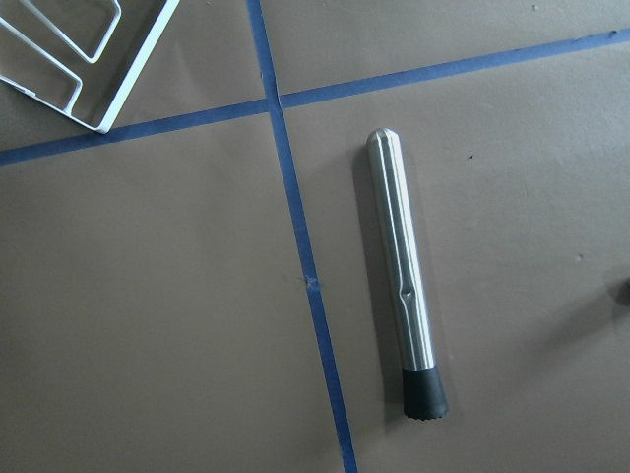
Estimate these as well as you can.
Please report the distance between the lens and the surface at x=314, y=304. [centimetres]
34.1 centimeters
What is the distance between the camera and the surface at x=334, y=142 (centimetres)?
33.8 centimeters
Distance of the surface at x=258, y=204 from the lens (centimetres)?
33.7 centimeters
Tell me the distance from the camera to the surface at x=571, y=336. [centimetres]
35.3 centimeters
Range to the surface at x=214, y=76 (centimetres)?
33.2 centimeters
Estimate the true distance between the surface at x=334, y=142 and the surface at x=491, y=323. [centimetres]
18.2 centimeters
